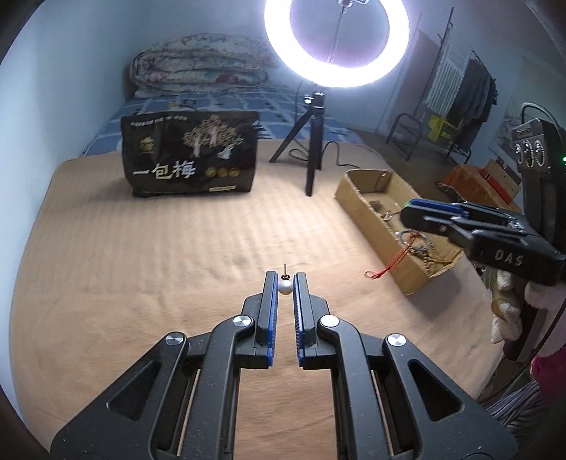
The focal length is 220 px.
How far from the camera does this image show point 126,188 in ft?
1.09

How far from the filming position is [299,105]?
0.97 meters

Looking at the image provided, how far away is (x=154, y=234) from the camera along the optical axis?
0.28 metres

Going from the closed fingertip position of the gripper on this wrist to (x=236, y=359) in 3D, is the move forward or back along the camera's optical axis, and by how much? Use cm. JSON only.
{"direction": "back", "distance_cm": 7.0}

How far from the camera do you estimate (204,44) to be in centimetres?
68.1

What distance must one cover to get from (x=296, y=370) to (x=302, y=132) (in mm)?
685

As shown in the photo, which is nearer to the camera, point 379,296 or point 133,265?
point 133,265

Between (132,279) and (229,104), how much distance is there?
31.18 inches

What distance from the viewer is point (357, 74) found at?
310 millimetres

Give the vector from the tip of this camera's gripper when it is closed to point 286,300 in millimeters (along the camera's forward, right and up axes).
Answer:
(133, 3, -63)

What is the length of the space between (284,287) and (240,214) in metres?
0.25

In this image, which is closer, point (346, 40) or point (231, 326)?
point (231, 326)

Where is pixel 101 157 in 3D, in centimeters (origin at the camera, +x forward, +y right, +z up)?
(37.5, -44.6, 16.1)

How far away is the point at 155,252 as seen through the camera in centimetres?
26.5

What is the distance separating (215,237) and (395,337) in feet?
0.94

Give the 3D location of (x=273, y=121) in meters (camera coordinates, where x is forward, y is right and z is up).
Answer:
(0.721, -0.037, 0.364)

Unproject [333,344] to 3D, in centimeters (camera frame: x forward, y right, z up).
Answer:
(6.8, 1.8, -4.3)

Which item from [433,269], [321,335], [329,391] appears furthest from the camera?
[433,269]

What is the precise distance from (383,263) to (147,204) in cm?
41.5

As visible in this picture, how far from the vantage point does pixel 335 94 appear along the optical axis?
1.60 meters

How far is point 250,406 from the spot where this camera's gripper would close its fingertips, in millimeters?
163

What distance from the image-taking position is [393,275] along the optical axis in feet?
1.05

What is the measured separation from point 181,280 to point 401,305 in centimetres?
32.1

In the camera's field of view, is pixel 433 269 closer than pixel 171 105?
Yes

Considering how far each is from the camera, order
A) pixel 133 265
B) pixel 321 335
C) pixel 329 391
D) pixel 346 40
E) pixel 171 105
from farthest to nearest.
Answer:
pixel 171 105
pixel 346 40
pixel 133 265
pixel 329 391
pixel 321 335

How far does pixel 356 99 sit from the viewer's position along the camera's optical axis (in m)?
1.68

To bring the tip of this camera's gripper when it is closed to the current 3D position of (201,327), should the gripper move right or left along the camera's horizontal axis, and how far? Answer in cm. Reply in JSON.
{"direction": "left", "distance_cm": 9.3}
